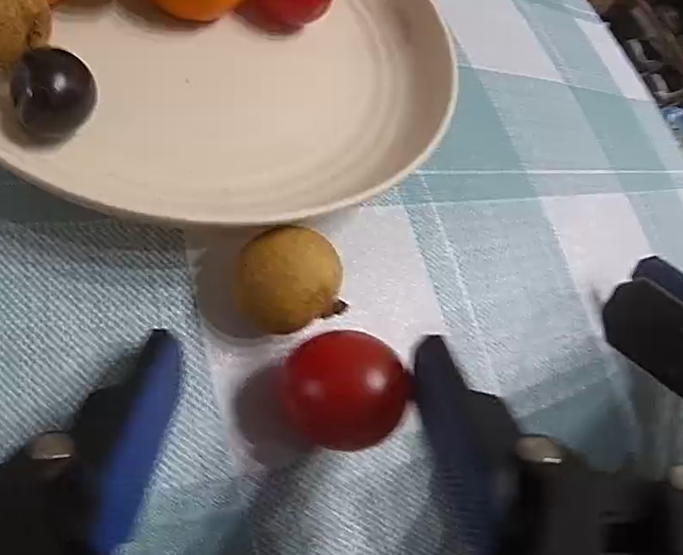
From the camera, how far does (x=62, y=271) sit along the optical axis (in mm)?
122

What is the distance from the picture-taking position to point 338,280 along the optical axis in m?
0.130

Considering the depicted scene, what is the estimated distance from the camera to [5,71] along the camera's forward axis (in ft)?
0.417

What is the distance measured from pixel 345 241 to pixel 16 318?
0.098m

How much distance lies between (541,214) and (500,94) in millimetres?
66

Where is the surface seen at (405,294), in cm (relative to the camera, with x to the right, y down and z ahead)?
(2.0, 0.6, 16.6)

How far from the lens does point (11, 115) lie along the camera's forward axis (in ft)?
0.401

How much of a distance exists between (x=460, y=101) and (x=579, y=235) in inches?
3.15

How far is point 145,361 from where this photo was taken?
0.346 ft

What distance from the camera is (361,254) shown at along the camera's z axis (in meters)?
0.165

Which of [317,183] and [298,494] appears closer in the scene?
[298,494]

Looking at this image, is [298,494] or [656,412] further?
[656,412]

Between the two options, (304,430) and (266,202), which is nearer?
(304,430)

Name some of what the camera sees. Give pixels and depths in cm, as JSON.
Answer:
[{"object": "loose red tomato", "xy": [345, 389], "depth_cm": 11.6}, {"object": "loose brown fruit", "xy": [288, 278], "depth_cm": 12.3}, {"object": "cream plate", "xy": [242, 130], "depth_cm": 15.9}, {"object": "small brown fruit", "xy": [11, 27], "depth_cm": 11.2}]

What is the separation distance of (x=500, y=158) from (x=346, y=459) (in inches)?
5.58

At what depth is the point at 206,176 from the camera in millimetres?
147

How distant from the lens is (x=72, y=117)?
0.119 m

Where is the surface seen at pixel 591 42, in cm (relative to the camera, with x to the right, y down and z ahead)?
(18.4, -16.1, 32.6)
